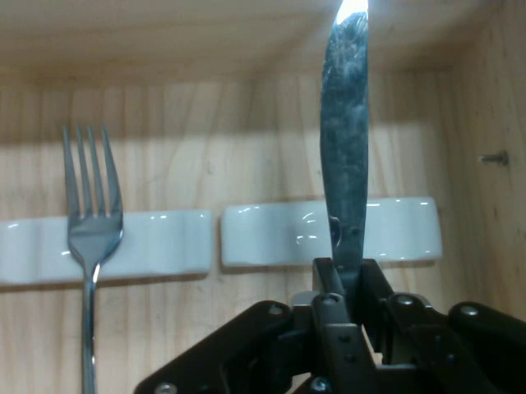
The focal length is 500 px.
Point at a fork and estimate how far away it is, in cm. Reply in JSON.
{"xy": [94, 230], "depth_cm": 25.5}
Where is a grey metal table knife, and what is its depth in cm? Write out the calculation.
Location: (343, 125)
Edge pixels: (320, 150), (366, 150)
Size in pixels = 366 - 320 = 46 px
Real size ≈ 1.6 cm
Distance from the camera = focal length × real size / size in pixels = 500 × 1.6 / 46 = 17.4 cm
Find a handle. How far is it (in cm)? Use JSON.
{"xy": [90, 281], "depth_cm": 25.2}
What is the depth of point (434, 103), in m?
0.287
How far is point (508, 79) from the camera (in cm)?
22.7
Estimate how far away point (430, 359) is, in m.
0.104
